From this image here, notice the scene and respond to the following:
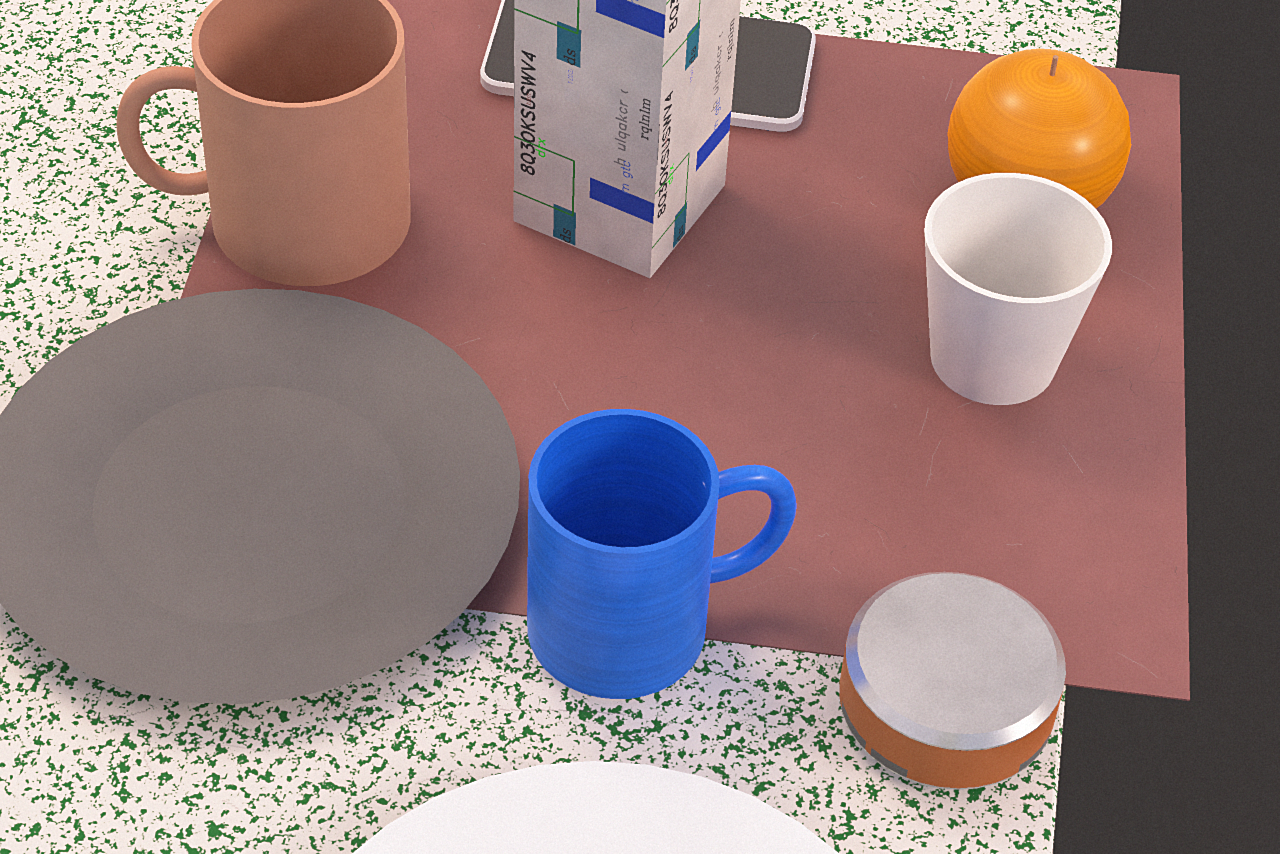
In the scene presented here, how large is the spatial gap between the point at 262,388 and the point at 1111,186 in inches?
15.46

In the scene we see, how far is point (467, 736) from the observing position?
39.28 inches

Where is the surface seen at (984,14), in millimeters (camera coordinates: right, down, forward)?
(175, -209, 1306)

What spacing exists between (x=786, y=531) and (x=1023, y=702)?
0.380 feet

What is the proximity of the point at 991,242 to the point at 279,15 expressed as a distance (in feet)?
1.09

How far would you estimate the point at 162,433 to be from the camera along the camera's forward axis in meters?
1.09

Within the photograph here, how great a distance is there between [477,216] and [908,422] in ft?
0.74

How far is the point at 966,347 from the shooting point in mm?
1098

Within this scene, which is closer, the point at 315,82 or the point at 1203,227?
the point at 315,82

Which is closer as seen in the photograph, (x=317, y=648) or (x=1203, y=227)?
(x=317, y=648)

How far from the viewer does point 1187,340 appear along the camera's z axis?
8.080ft

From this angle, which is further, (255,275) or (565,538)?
(255,275)

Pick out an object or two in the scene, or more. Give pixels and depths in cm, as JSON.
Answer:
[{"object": "cup", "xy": [1012, 258], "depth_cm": 113.7}, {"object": "mug", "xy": [632, 593], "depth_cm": 96.1}]

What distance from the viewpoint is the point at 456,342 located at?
1137 millimetres

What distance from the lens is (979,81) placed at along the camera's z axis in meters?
1.17

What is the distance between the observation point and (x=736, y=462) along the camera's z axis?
1.10 metres

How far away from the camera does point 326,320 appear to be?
1.12m

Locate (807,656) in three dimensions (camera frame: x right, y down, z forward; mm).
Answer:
(67, 92, 1030)
